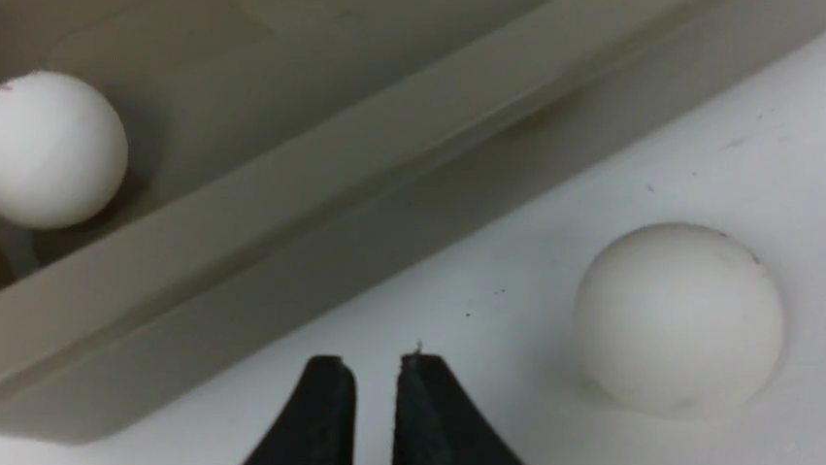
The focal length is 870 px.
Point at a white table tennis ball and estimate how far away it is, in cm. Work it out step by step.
Location: (677, 297)
Edge pixels: (679, 224), (679, 417)
Size in pixels = 417 - 224 = 193 px
Real size: about 3.8 cm
Distance = focal length * real size / size in pixels = 870 * 3.8 / 193 = 17.1 cm
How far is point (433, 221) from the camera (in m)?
0.19
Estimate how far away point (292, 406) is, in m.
0.10
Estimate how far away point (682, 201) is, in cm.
22.1
